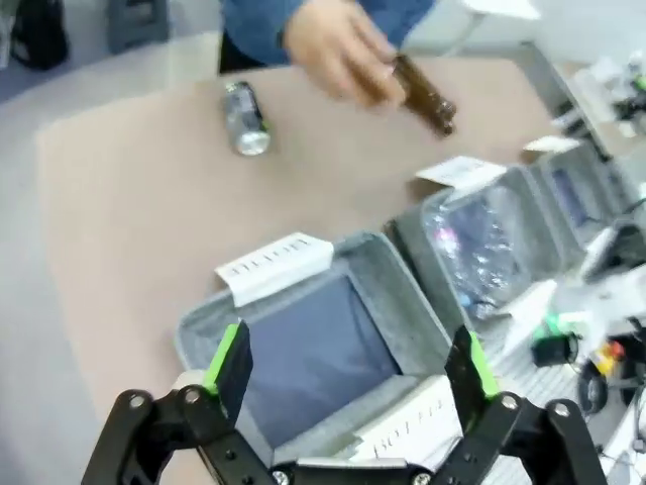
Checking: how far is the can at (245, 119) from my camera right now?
50.9 centimetres
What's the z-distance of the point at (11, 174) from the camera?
114.0 centimetres
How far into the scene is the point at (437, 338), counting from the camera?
44.2 centimetres
